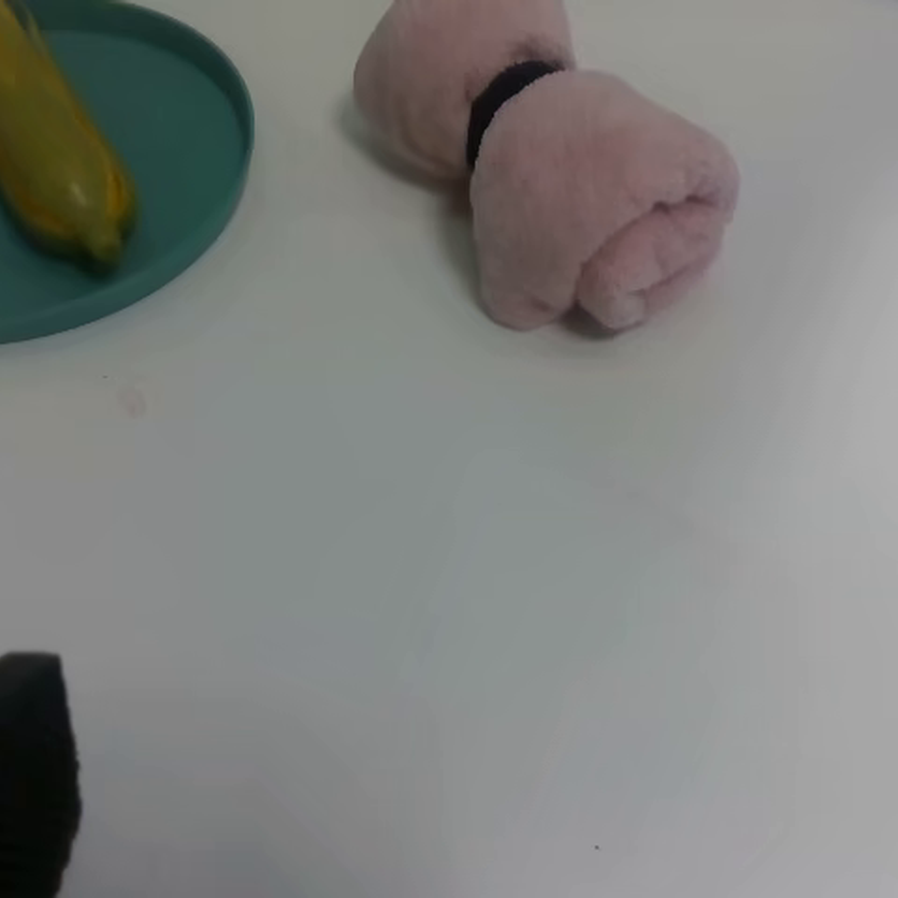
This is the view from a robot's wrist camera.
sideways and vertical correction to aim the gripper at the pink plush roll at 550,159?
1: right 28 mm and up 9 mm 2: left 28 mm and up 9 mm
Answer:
1
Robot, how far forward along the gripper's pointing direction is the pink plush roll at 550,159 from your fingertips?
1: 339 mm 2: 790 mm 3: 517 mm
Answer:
1
